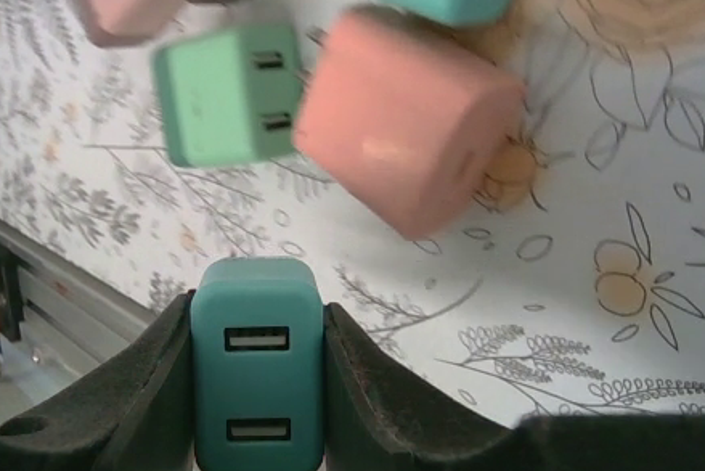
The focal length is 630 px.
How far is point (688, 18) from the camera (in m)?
0.119
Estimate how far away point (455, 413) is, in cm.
8.1
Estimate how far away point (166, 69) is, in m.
0.203
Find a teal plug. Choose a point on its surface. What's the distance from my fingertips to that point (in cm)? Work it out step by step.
Where the fingertips would meet: at (260, 313), depth: about 14.9 cm
Teal plug: at (256, 307), depth: about 12.1 cm
Forward = object depth - fingertip depth = 12.1 - 14.9 = -2.8 cm
Right of the fingertips: about -0.1 cm
Down from the fingertips: about -0.5 cm
Straight-line distance = sqrt(forward^2 + right^2 + down^2) = sqrt((-2.8)^2 + (-0.1)^2 + (-0.5)^2) = 2.8 cm
